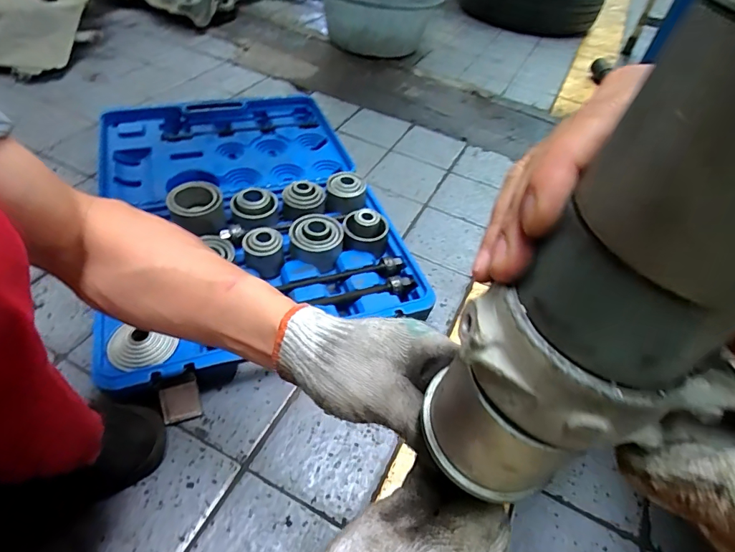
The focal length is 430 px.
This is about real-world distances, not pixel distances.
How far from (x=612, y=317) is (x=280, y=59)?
142.1 centimetres

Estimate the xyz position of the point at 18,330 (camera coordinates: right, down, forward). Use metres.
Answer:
(-0.198, 0.031, 0.245)

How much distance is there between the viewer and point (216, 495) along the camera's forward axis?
0.51 meters

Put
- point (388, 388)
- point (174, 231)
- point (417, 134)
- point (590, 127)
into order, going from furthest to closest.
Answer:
point (417, 134), point (174, 231), point (388, 388), point (590, 127)

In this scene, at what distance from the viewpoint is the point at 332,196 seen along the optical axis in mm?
803

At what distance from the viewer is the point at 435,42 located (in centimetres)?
153.8

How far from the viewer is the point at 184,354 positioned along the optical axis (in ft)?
1.87

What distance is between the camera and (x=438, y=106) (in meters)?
1.22

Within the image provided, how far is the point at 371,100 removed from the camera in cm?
119.3

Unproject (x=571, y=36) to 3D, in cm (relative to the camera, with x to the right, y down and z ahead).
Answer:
(84.2, -98.7, 178.1)

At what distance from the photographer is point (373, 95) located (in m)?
1.21

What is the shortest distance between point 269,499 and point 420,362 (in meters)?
0.35

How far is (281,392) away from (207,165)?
53.7 centimetres

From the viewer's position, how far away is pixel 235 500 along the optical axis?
0.50 m

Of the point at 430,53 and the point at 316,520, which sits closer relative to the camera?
the point at 316,520

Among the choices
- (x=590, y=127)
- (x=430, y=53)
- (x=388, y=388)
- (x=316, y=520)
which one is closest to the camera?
(x=590, y=127)

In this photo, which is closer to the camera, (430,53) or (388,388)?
(388,388)

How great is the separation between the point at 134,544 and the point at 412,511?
1.236 ft

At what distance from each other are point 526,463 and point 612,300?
0.09 meters

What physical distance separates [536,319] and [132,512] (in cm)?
52.7

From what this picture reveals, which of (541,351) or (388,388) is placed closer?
(541,351)

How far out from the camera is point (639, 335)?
0.12m

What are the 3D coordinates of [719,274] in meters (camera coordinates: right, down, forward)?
(0.085, 0.000, 0.104)
